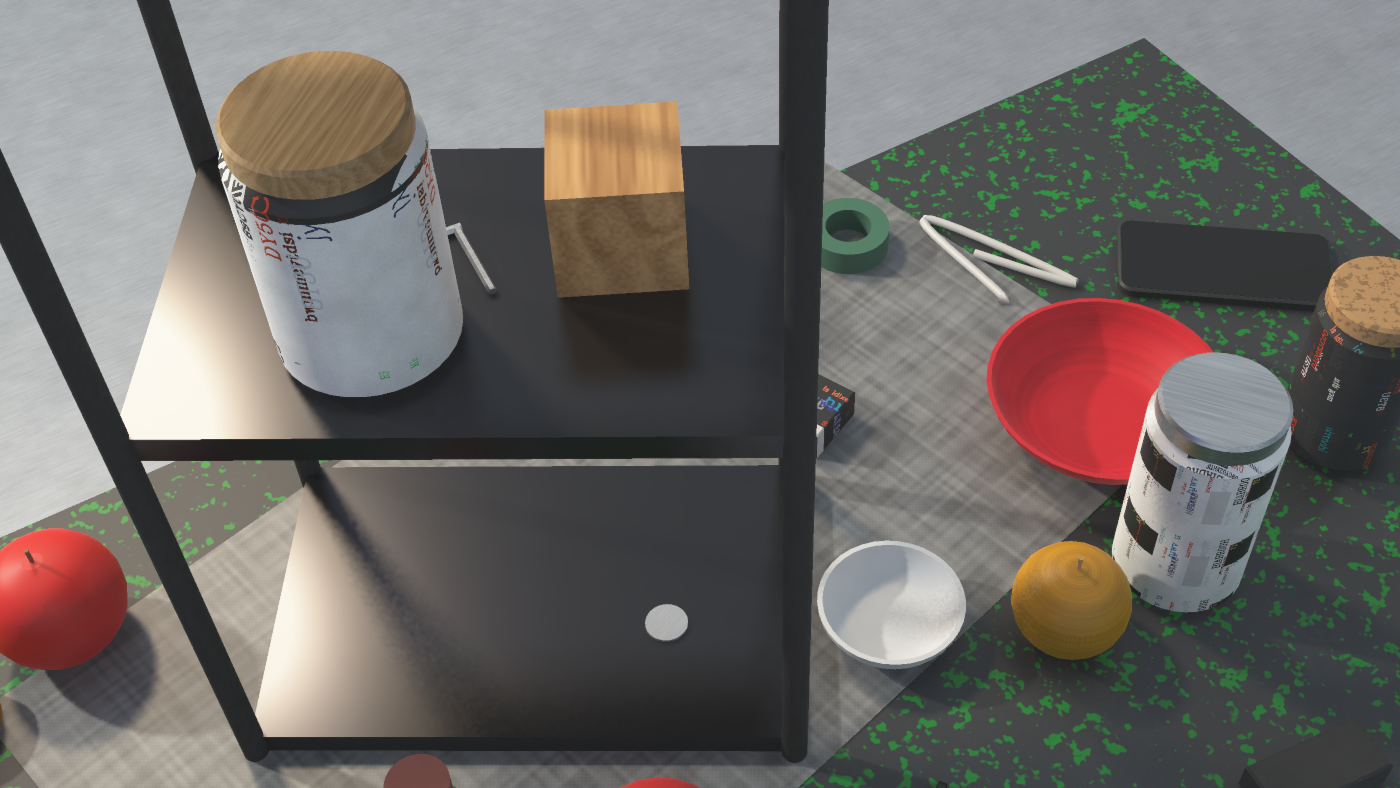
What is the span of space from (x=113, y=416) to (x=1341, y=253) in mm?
828

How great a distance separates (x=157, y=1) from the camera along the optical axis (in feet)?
2.591

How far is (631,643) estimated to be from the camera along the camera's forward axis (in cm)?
96.9

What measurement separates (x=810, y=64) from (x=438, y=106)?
210.7cm

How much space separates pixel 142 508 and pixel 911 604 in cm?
44.1

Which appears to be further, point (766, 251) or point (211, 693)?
point (211, 693)

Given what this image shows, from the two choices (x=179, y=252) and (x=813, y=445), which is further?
(x=179, y=252)

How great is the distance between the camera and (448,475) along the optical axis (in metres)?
1.053

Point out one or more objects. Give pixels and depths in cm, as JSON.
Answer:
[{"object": "jar", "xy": [1350, 368], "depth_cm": 98.2}, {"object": "bowl", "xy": [1084, 382], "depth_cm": 110.0}]

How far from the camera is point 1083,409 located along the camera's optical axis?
3.560 feet

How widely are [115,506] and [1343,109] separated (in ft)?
6.668

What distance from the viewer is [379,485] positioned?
41.34 inches

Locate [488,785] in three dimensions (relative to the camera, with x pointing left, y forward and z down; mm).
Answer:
(115, 931, 213)

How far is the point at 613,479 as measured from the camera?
1047 mm

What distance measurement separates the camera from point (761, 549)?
1009mm

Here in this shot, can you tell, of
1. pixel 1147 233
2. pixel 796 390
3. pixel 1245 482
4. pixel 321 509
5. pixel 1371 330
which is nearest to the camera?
pixel 796 390

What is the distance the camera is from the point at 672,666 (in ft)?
3.145

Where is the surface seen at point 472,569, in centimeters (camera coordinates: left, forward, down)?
(13.4, 100.7, 10.3)
